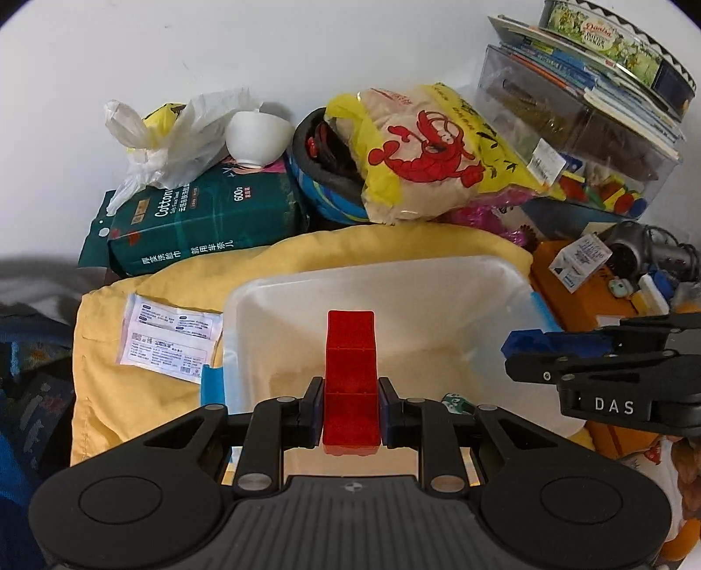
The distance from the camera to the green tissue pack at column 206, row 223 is 0.36 m.
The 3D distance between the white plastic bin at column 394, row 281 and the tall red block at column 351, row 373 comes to 0.15 m.
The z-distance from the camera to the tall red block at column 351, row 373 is 0.14 m.
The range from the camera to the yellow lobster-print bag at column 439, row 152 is 0.32 m.
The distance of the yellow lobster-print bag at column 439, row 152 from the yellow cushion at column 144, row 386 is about 0.41 m.
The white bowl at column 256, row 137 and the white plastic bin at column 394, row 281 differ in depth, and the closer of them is the white plastic bin.
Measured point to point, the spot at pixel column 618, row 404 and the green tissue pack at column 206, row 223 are 0.42 m apart.
